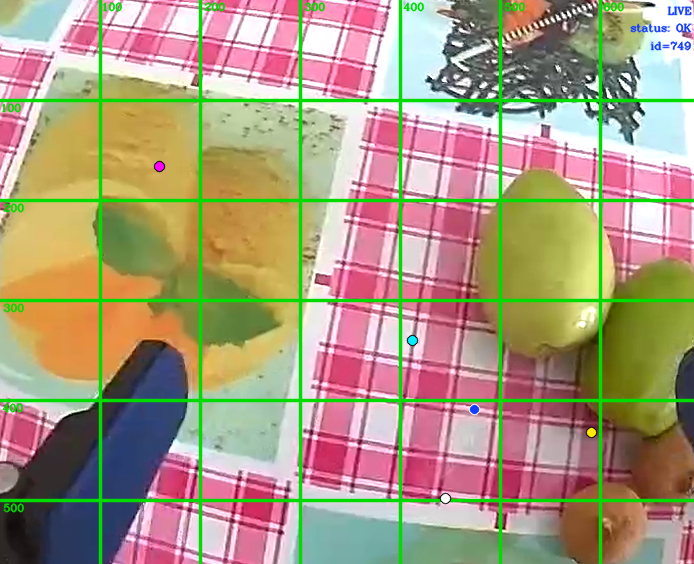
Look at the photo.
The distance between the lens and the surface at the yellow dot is 0.182 m.
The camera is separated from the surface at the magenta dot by 0.204 m.
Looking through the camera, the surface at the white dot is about 0.178 m away.
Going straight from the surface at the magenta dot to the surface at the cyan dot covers 0.101 m.
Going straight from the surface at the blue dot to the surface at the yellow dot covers 0.038 m.
